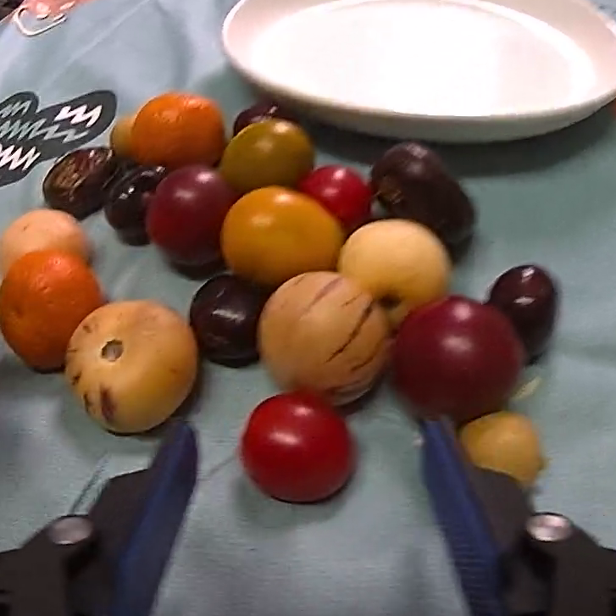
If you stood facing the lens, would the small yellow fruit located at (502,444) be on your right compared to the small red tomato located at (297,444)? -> No
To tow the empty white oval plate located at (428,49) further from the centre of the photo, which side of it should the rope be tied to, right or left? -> Right
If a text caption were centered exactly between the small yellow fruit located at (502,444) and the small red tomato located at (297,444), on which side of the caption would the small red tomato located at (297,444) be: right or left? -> Left
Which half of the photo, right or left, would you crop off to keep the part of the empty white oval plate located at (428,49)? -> Left
